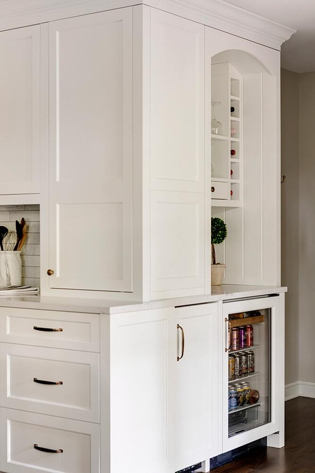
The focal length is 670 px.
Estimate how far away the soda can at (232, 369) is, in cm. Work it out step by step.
Opposite edges: (231, 355), (231, 380)
Actual size ≈ 14.0 cm
Size in pixels = 380 - 355 = 25 px
Distance from the camera = focal length * actual size / size in pixels = 670 * 14.0 / 25 = 375.2 cm
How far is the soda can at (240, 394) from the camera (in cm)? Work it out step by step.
Opposite edges: (240, 383), (240, 406)
Actual size ≈ 13.0 cm
Size in pixels = 406 - 383 = 23 px
Distance from the camera = focal length * actual size / size in pixels = 670 * 13.0 / 23 = 378.7 cm
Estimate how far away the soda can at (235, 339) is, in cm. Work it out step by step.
Opposite edges: (235, 327), (235, 350)
Actual size ≈ 13.0 cm
Size in pixels = 350 - 327 = 23 px
Distance from the camera = focal length * actual size / size in pixels = 670 * 13.0 / 23 = 378.7 cm
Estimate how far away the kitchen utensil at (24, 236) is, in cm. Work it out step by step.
Opposite edges: (26, 222), (19, 250)
Actual size ≈ 16.8 cm
Size in pixels = sqrt((26 - 19)^2 + (250 - 222)^2) = 29 px
Distance from the camera = focal length * actual size / size in pixels = 670 * 16.8 / 29 = 388.1 cm
